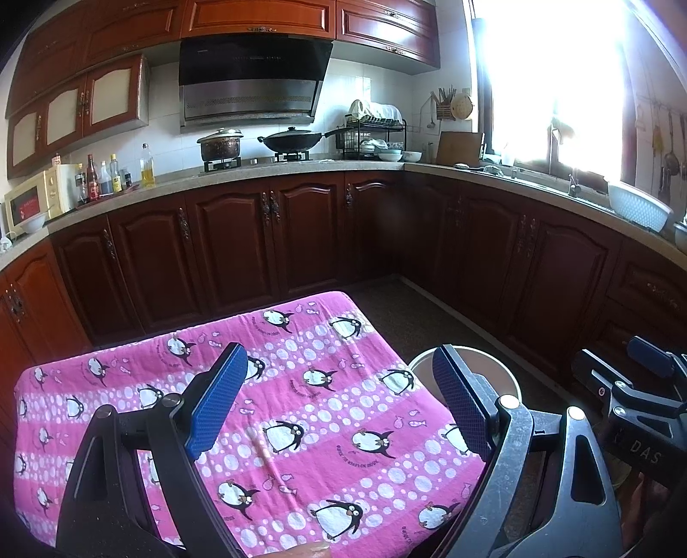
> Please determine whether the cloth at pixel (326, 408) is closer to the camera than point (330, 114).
Yes
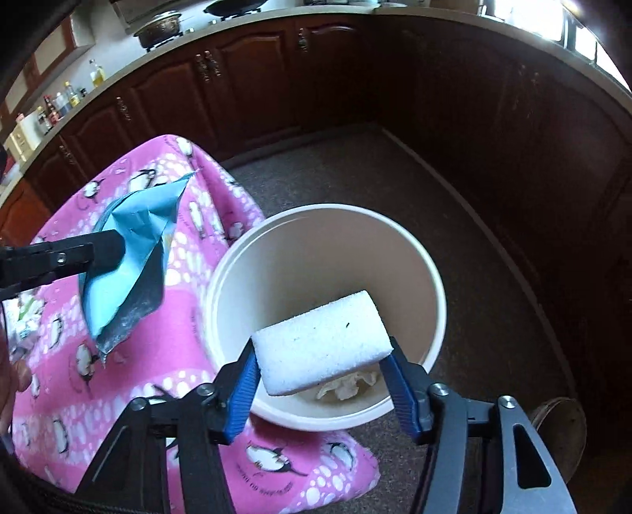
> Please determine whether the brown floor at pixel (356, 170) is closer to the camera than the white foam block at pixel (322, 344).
No
